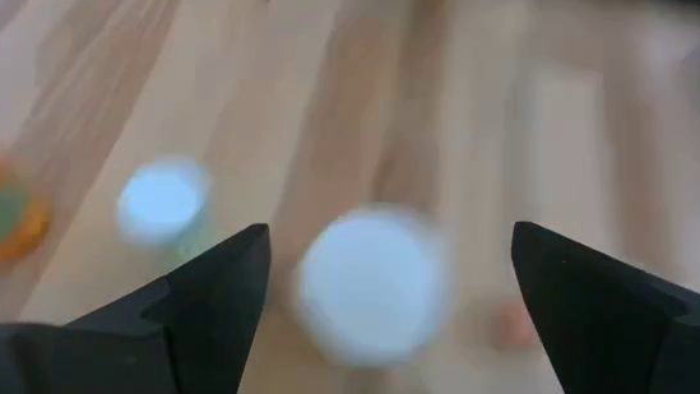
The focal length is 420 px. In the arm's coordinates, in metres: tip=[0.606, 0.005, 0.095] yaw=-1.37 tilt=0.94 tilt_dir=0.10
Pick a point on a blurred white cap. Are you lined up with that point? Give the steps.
Blurred white cap: pixel (374, 283)
Where the gripper would land if lowered straight down: (365, 264)
Error right in the image ≈ 0.002 m
Error up in the image ≈ -0.005 m
Image right, in the arm's axes = (cos(yaw), sin(yaw)) = (cos(-1.37), sin(-1.37)) = (0.199, -0.980)
Image up, in the arm's axes = (-sin(yaw), cos(yaw)) = (0.980, 0.199)
Move = error right · image right + error up · image up = 0.002 · (0.199, -0.980) + (-0.005) · (0.980, 0.199) = (-0.005, -0.003) m
New position = tip + move = (0.606, 0.005) + (-0.005, -0.003) = (0.601, 0.002) m
Length of the move = √((-0.005)² + (-0.003)²) = 0.006 m
Lined up (within 0.02 m)? 0.006 < 0.02, so yes
